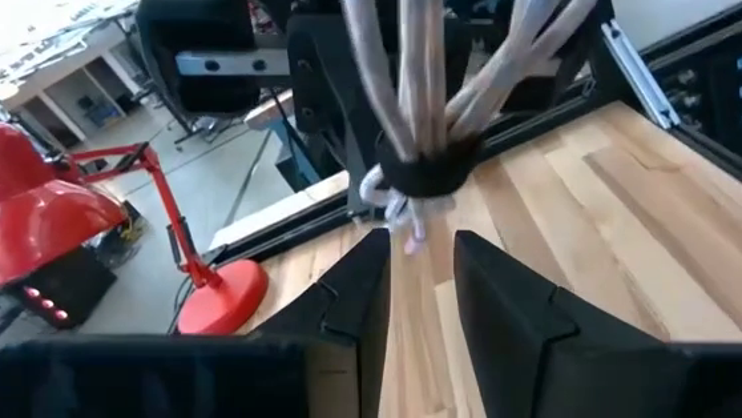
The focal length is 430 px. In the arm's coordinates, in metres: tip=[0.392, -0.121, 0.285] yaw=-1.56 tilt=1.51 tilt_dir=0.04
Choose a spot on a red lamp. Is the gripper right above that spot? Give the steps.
Red lamp: pixel (51, 212)
Where the gripper would land: (426, 258)
Offset right in the picture ≈ -0.335 m
Offset up in the picture ≈ 0.249 m
Picture right, in the arm's axes = (cos(yaw), sin(yaw)) = (cos(-1.56), sin(-1.56)) = (0.011, -1.000)
Picture up, in the arm's axes = (-sin(yaw), cos(yaw)) = (1.000, 0.011)
Move = offset right × picture right + offset up × picture up = -0.335 × (0.011, -1.000) + 0.249 × (1.000, 0.011) = (0.245, 0.338) m
Target = tip + move = (0.392, -0.121) + (0.245, 0.338) = (0.637, 0.217) m
Length of the move = √(0.245² + 0.338²) = 0.417 m
Lined up (within 0.02 m)? 0.417 ≥ 0.02, so no
